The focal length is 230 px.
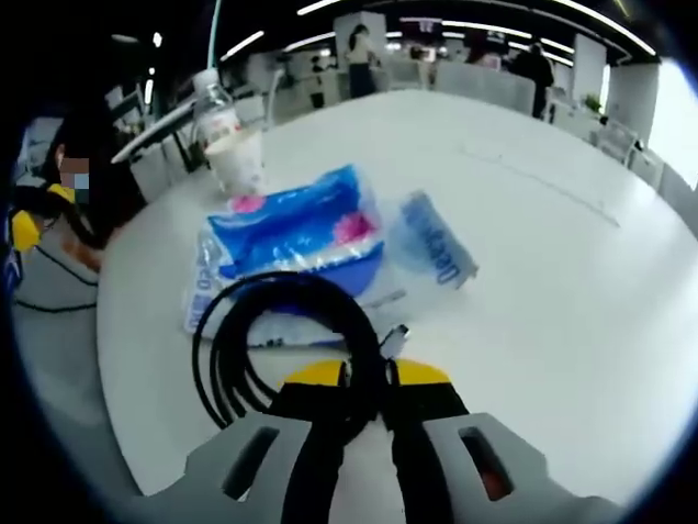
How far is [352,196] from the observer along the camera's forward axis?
172mm

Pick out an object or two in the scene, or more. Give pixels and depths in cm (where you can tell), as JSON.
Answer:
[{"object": "blue tissue pack", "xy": [290, 235], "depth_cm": 17.3}, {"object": "coiled black cable", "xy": [279, 318]}]

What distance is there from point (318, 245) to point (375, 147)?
0.229m

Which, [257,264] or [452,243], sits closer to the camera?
[452,243]

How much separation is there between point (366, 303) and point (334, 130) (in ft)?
1.294

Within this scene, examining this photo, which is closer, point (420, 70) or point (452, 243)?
point (452, 243)

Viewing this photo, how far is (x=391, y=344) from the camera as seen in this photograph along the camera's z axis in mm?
126

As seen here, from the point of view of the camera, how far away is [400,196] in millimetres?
227

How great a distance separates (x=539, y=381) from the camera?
0.092 metres

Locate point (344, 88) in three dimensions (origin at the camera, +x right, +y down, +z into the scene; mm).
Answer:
(-119, -2832, 3042)

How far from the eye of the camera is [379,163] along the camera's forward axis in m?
0.283

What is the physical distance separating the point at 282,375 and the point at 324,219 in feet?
0.379

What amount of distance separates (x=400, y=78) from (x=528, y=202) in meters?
2.935

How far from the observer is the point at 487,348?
0.117 metres

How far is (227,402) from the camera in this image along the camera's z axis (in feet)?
0.348

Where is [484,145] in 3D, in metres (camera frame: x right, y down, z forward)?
(0.227, -0.197, 0.309)

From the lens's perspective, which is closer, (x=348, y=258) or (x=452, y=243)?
(x=452, y=243)

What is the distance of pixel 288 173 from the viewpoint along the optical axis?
0.975 feet
